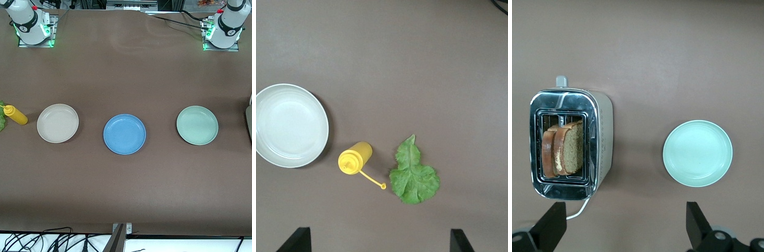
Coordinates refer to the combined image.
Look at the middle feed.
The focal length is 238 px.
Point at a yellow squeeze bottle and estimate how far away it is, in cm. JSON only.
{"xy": [354, 159], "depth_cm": 43.5}
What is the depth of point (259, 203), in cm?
61.7
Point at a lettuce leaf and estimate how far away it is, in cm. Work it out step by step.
Pixel: (413, 175)
Endpoints: (397, 151), (425, 200)
Size in pixels = sqrt((425 - 397)**2 + (200 - 151)**2) = 56 px
Actual size ~ 14.3 cm
Distance from the camera = focal length * actual size / size in pixels = 238 * 14.3 / 56 = 60.8 cm
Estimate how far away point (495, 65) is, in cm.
54.2
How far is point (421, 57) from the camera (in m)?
0.544
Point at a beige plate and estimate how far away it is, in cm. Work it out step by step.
Pixel: (288, 124)
Endpoints: (269, 162), (305, 89)
Size in pixels = sqrt((305 - 269)**2 + (162 - 89)**2) = 81 px
Actual size ~ 19.7 cm
Distance from the camera = focal length * actual size / size in pixels = 238 * 19.7 / 81 = 57.9 cm
